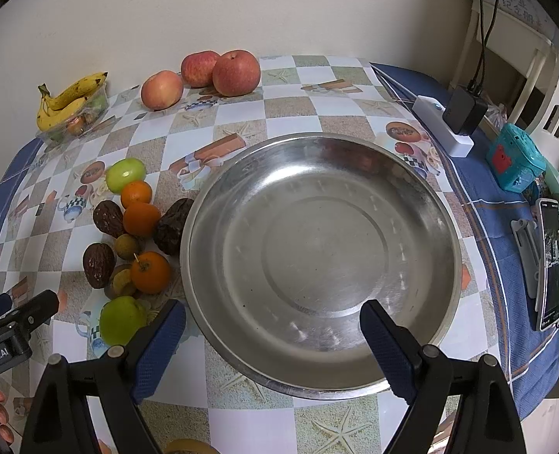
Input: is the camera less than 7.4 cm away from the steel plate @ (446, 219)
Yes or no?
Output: no
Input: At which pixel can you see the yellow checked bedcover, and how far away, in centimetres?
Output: I can't find the yellow checked bedcover in this picture.
